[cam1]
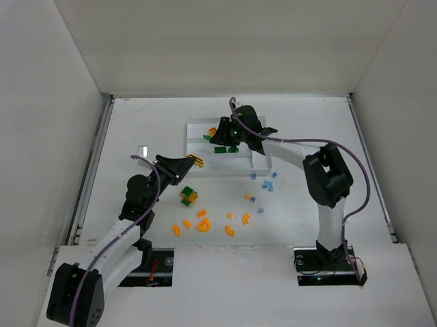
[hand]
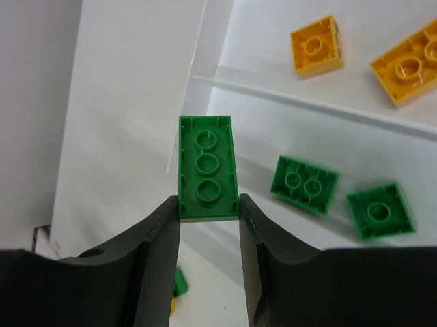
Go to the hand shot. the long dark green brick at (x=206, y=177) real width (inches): 1.2
